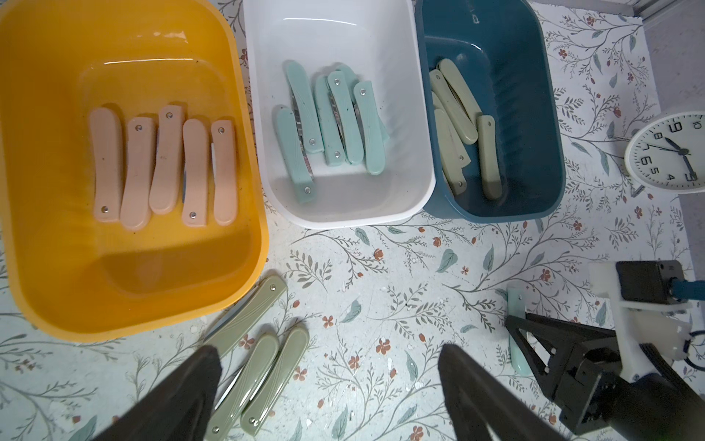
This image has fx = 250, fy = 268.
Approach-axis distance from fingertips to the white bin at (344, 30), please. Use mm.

Roughly 281 millimeters

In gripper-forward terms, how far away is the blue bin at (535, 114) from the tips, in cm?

Roughly 24.5 centimeters

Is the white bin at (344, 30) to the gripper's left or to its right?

Right

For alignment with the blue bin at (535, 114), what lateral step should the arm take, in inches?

9.2 inches to the right

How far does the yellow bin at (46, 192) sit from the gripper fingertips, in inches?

Roughly 10.2 inches

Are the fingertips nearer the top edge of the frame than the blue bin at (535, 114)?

No

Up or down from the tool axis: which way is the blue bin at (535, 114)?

Up

